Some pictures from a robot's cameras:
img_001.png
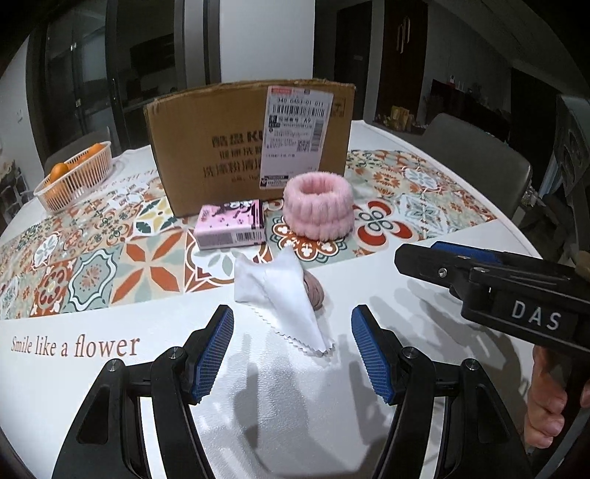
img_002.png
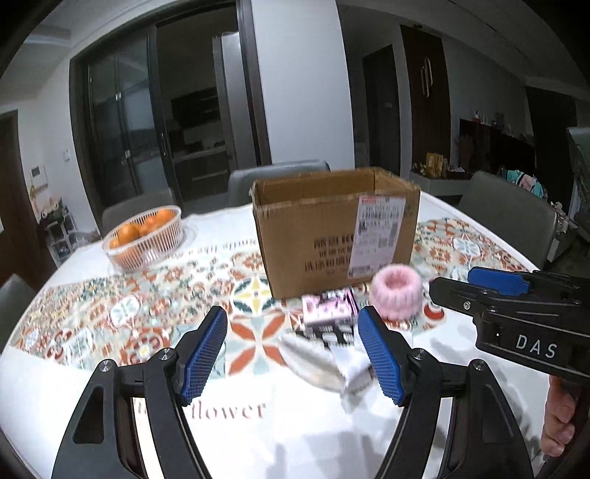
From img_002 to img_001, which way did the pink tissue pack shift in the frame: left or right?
Left

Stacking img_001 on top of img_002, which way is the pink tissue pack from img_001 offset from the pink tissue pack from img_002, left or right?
Left

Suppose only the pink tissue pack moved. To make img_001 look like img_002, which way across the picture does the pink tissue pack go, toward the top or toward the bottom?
Toward the bottom

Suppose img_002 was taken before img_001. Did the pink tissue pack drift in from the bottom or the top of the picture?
The bottom

